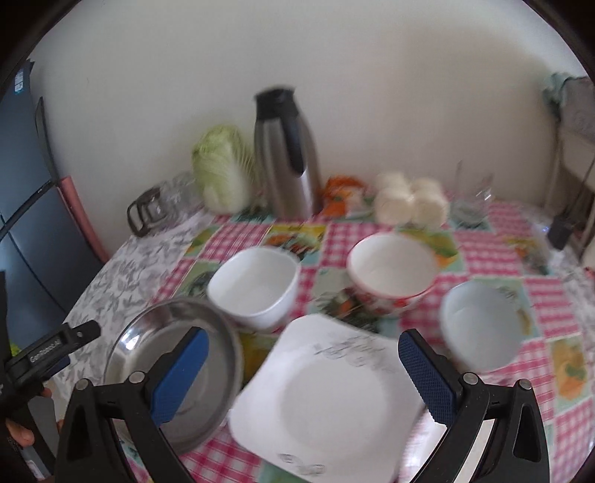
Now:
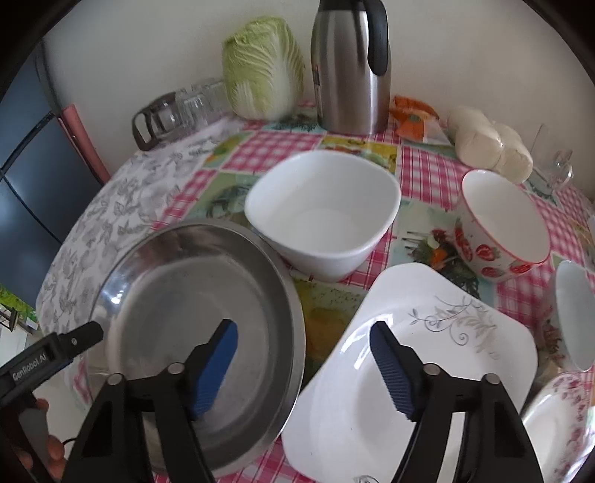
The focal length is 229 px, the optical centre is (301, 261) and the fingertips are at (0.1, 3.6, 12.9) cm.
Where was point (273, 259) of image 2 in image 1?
[227, 320]
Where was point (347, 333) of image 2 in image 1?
[268, 361]
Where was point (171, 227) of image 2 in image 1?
[164, 302]
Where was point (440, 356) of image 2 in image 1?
[342, 375]
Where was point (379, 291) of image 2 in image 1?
[288, 335]
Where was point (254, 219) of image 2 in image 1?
[213, 298]
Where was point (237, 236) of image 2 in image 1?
[206, 307]
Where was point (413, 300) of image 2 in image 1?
[313, 339]
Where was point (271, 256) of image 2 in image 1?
[226, 319]
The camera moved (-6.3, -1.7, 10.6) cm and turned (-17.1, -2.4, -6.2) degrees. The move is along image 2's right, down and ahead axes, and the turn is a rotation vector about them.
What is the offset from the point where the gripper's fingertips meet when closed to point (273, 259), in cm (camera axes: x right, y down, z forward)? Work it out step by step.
Match in image 1: (227, 320)
Lens distortion: too large to triangulate
Estimated depth ≈ 17.1 cm
Right of the camera = (x - centre x) · depth / focal length = (273 - 301) · 17.1 / 229 = -2.1 cm
Down from the camera = (y - centre y) · depth / focal length = (259 - 261) · 17.1 / 229 = -0.1 cm
Offset = (right, down, depth) - fingertips = (-2.1, -0.1, 17.1) - (0.1, 3.6, 12.9) = (-2.2, -3.7, 4.2) cm
Between the fingers? no
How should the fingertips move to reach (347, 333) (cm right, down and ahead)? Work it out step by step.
Match in image 1: (268, 361)
Lens distortion: too large to triangulate
Estimated depth ≈ 14.1 cm
Right of the camera ≈ 2.9 cm
Down from the camera ≈ 4.6 cm
Offset = (right, down, depth) - fingertips = (2.9, 4.6, 14.1) - (0.1, 3.6, 12.9) = (2.8, 1.0, 1.2) cm
Between the fingers? maybe
